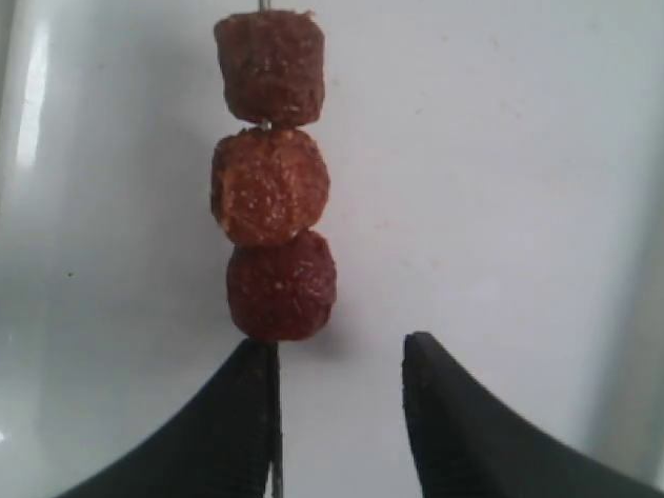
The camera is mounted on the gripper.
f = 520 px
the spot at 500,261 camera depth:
5.2 in.
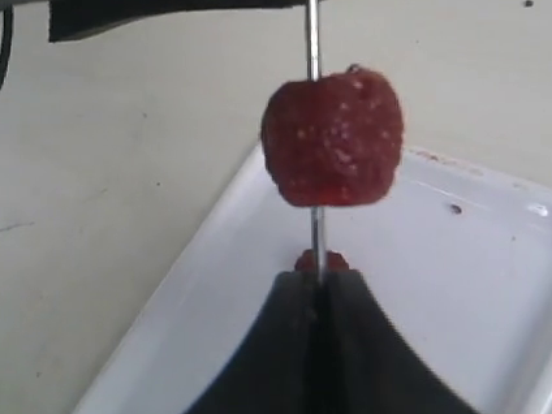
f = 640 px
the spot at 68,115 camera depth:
20.4 in.
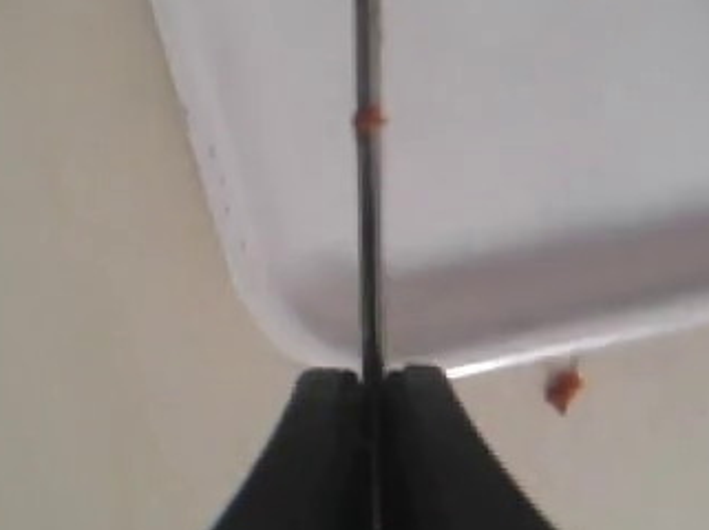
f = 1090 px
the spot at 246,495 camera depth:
3.6 in.
